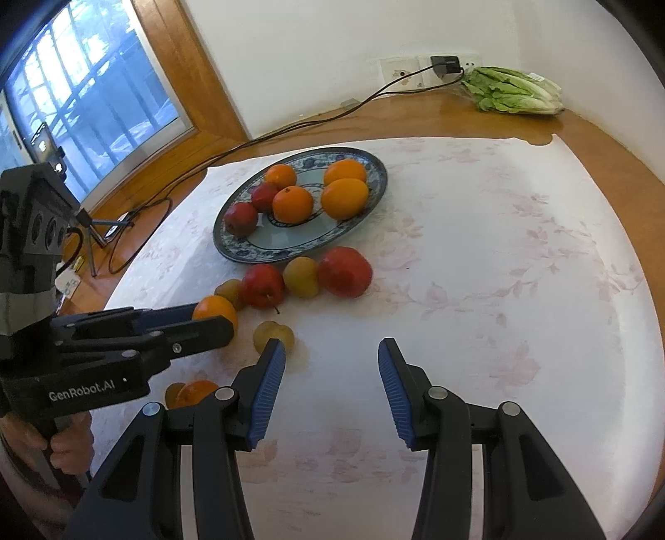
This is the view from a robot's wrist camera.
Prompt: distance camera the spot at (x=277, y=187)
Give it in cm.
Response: Approximately 24.3 cm.

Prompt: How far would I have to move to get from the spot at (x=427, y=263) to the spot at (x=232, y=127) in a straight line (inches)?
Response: Approximately 20.5 in.

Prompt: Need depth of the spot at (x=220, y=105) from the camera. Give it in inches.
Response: Approximately 16.3 in.

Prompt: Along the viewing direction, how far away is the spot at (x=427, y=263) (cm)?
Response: Approximately 16.6 cm.

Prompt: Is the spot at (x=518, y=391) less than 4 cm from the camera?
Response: No.

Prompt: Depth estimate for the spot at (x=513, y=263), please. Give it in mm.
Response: Approximately 142 mm.

